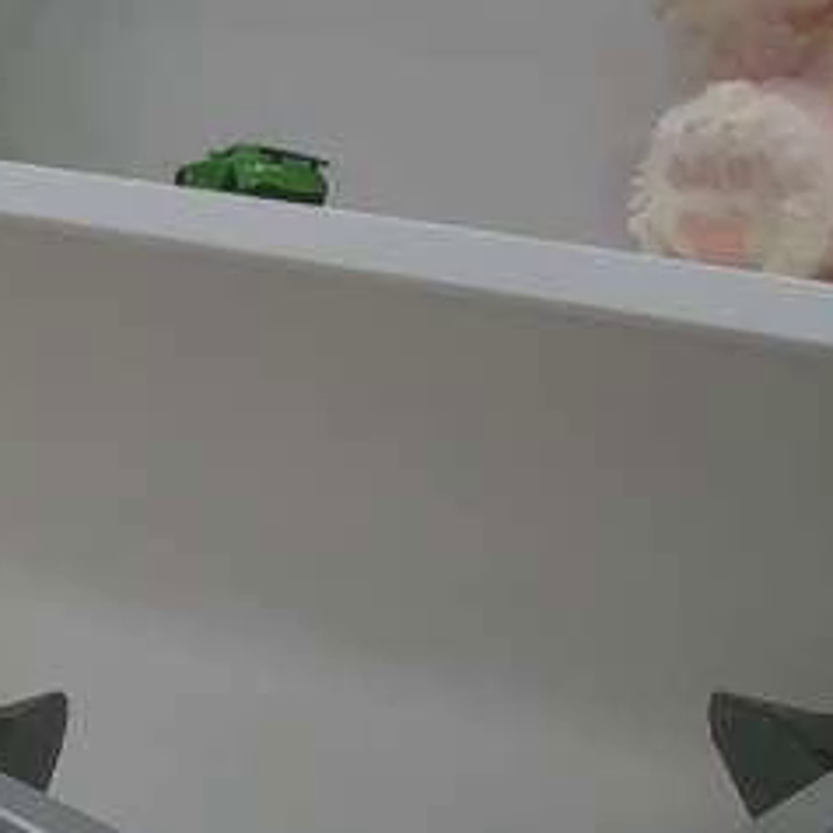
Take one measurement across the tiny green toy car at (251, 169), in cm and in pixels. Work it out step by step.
Actual size ≈ 5.1 cm
Endpoints: (195, 162), (327, 180)
Size in the image = √((327 - 195)² + (180 - 162)²) = 133 px
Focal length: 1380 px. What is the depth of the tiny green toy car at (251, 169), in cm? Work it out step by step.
Depth = focal length × actual size / size in the image = 1380 × 5.1 / 133 = 52.9 cm
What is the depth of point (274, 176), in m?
0.502
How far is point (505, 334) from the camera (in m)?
0.667
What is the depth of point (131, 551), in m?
0.729
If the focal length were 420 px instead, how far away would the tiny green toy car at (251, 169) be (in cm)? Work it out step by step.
Depth = focal length × actual size / size in the image = 420 × 5.1 / 133 = 16.1 cm
